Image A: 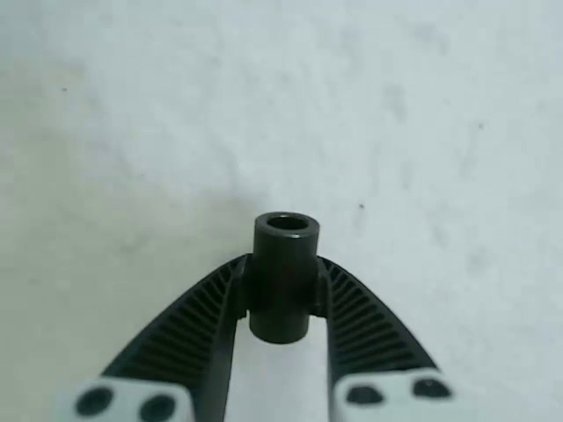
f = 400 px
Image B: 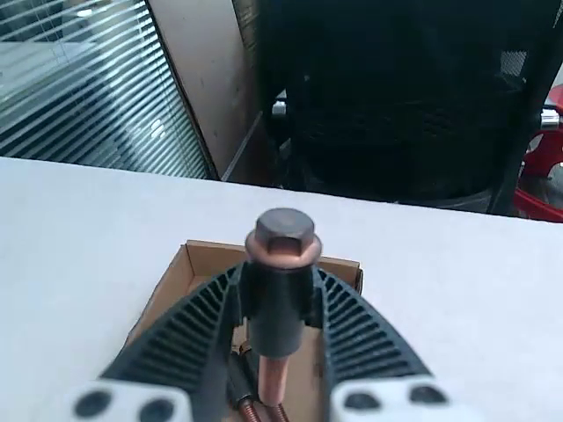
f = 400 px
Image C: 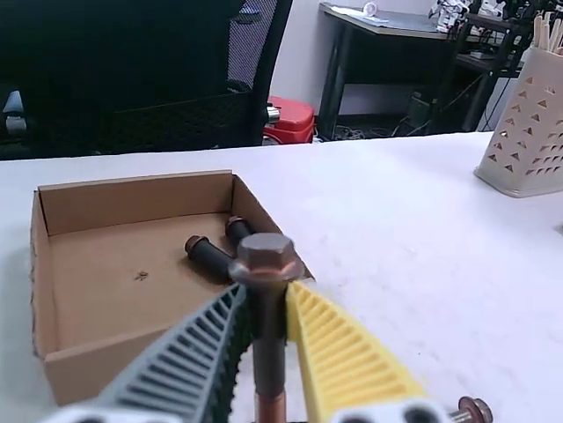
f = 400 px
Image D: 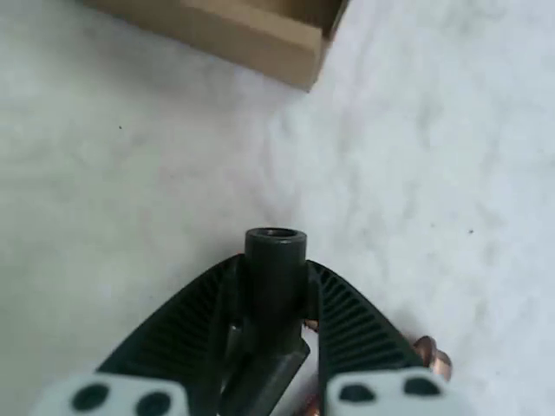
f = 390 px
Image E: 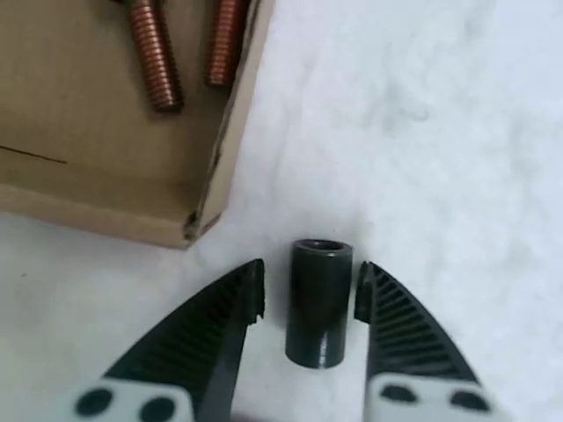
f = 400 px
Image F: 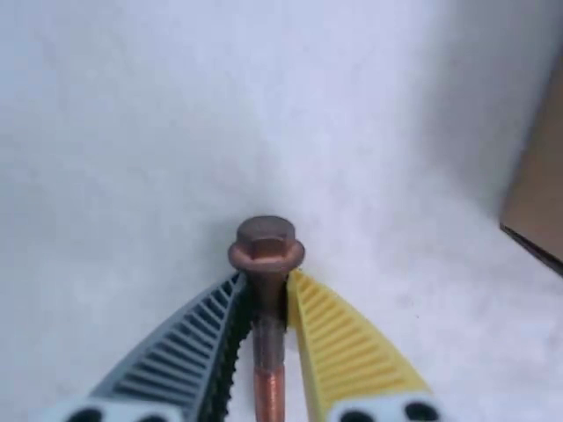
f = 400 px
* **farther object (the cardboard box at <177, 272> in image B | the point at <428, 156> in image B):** point at <428, 156> in image B
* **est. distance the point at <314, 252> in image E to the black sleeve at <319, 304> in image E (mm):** 15
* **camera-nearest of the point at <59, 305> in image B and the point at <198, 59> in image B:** point at <59, 305> in image B
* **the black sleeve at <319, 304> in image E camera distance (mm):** 114
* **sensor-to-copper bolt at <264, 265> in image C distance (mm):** 109
